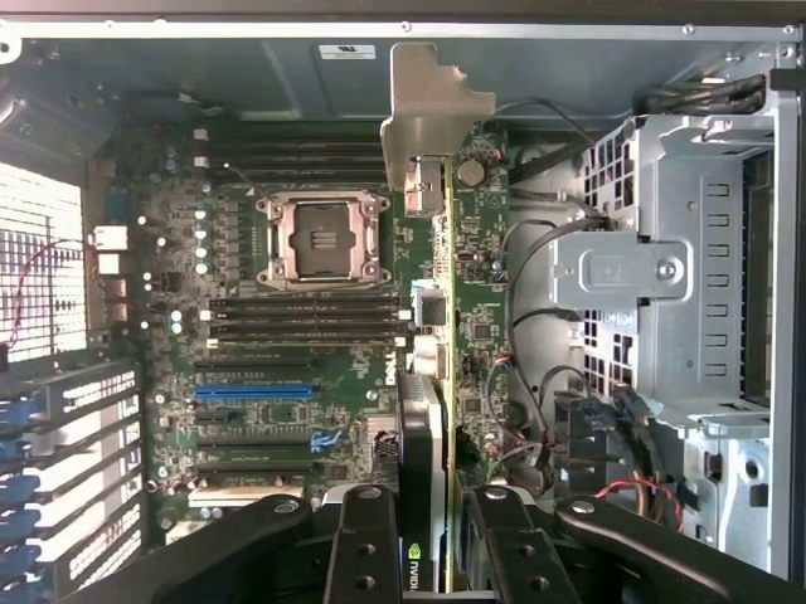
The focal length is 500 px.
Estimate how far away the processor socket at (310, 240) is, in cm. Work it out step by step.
True size ≈ 8.3 cm
Edge pixels: (268, 240), (378, 240)
Size in pixels = 378 - 268 = 110 px
Distance from the camera = focal length · true size / size in pixels = 500 · 8.3 / 110 = 37.7 cm
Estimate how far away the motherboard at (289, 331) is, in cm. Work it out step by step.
True size ≈ 29.2 cm
Edge pixels: (122, 331), (504, 331)
Size in pixels = 504 - 122 = 382 px
Distance from the camera = focal length · true size / size in pixels = 500 · 29.2 / 382 = 38.2 cm
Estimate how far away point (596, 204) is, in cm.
37.4
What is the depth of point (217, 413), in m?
0.382
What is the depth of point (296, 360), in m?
0.381
